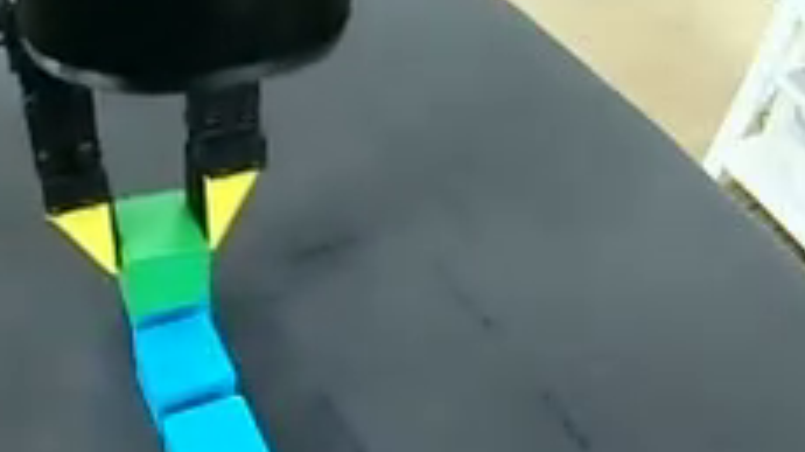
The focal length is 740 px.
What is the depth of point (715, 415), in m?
0.30
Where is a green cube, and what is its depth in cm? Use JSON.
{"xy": [162, 243], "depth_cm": 25.3}
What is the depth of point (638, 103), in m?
1.83
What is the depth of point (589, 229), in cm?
37.5
